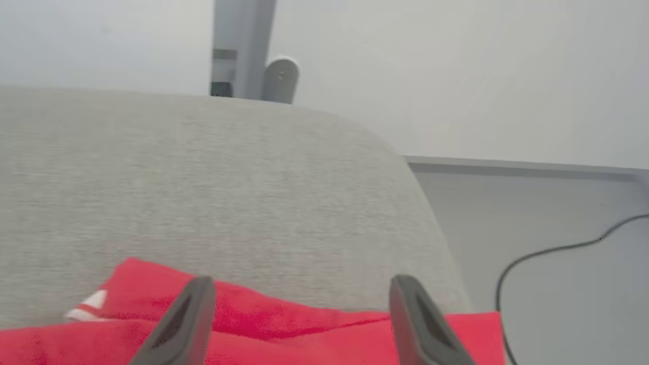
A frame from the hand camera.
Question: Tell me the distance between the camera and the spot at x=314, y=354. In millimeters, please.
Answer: 186

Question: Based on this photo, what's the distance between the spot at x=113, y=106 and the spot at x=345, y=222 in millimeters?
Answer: 197

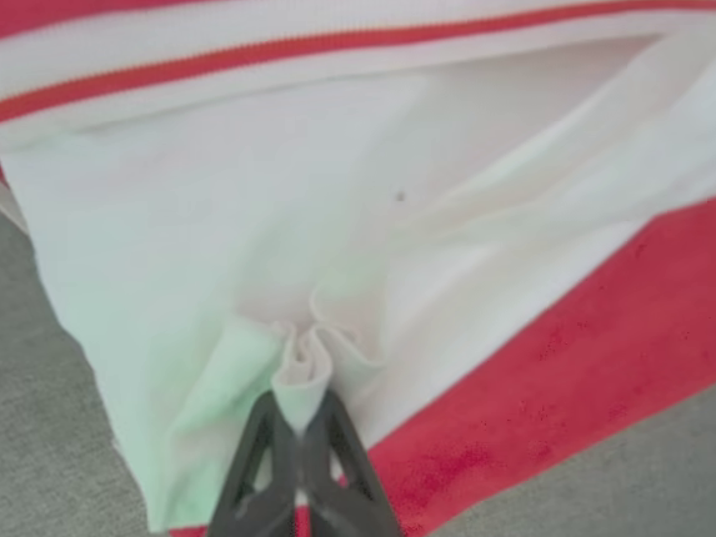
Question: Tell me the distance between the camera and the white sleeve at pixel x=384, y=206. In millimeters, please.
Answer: 134

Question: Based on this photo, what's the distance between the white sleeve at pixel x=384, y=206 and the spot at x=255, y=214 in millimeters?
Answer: 28

